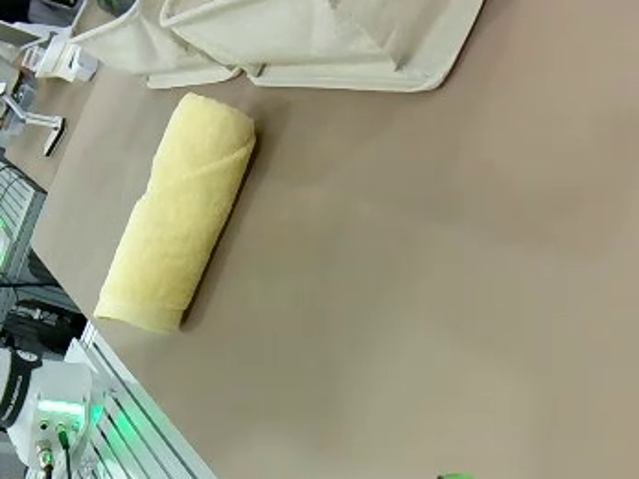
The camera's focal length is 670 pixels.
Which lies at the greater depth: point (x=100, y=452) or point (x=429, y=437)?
point (x=100, y=452)

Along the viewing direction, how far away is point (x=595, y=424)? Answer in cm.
About 28.6 cm from the camera.

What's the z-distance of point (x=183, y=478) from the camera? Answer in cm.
It's about 76.6 cm away.

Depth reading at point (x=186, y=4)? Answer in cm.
Around 60.7 cm.

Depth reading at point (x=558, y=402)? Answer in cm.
The depth is 30.5 cm.

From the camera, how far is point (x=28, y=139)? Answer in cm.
Roughly 239.3 cm.

